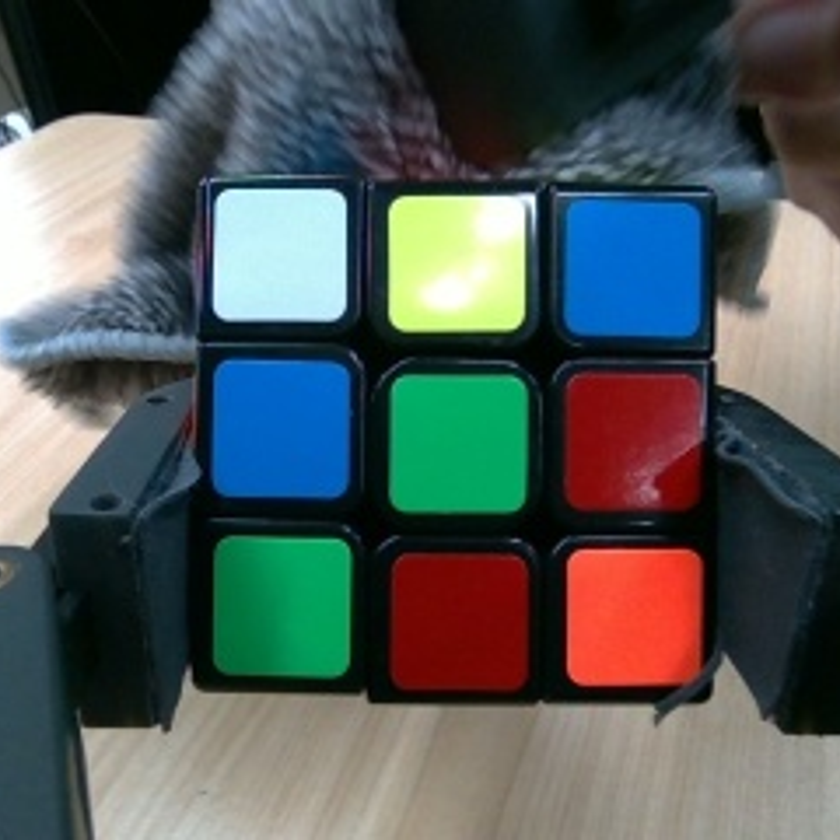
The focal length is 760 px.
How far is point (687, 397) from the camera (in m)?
0.088
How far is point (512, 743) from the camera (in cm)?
17.6
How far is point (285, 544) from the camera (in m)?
0.089
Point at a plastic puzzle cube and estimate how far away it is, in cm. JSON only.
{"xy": [456, 516], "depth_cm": 8.9}
